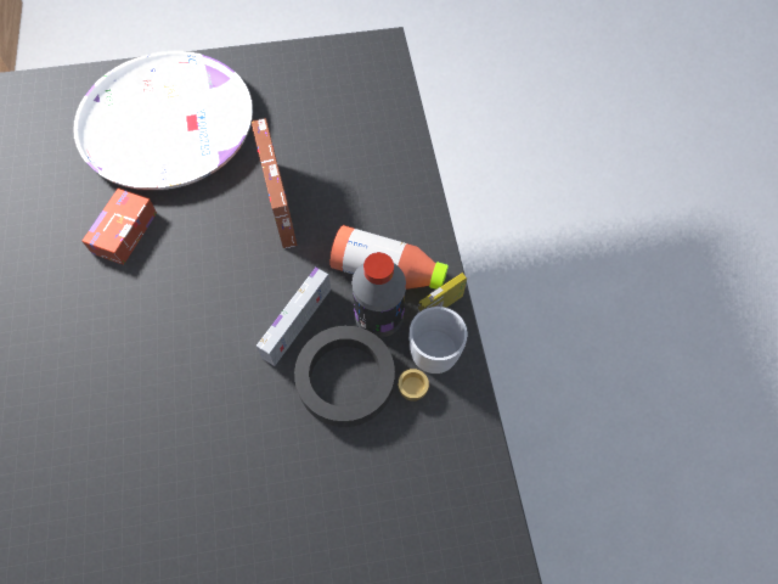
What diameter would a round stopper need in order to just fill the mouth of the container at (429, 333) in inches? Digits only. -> 2.2
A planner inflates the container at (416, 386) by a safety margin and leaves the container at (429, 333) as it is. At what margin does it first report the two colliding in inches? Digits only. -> 0.2
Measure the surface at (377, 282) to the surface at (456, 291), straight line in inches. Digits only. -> 4.8
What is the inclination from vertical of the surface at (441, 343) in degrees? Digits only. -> 90
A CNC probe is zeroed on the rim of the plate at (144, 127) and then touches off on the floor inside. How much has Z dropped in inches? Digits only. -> 0.8
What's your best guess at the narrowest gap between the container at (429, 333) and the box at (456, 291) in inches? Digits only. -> 0.2
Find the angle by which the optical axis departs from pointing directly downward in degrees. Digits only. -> 26
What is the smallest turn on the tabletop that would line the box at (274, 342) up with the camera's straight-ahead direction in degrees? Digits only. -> 31
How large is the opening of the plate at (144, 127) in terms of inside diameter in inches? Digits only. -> 8.7
